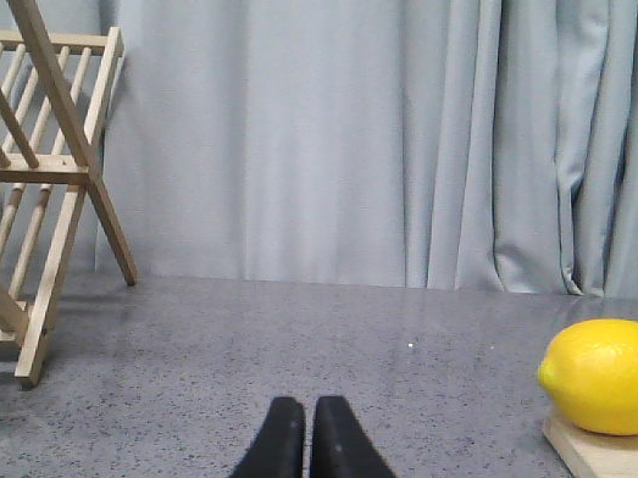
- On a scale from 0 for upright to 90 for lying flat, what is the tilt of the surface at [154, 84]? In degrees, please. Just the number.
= 2
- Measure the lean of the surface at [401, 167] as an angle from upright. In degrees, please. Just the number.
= 4
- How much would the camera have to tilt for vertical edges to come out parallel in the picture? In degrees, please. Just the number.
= 11
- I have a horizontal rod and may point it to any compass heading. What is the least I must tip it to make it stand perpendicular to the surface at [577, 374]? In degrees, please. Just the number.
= 19
